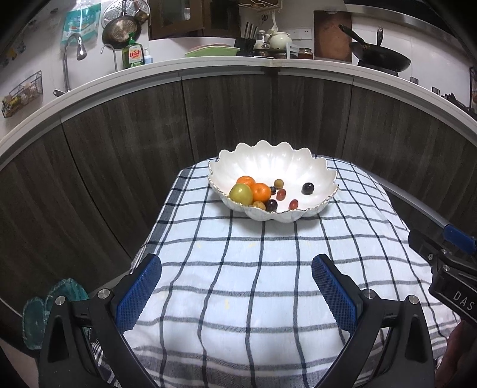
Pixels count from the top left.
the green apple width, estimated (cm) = 4
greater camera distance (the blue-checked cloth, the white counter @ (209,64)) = white counter
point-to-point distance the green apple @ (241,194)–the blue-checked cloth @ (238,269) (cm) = 13
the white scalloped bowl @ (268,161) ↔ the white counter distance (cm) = 39
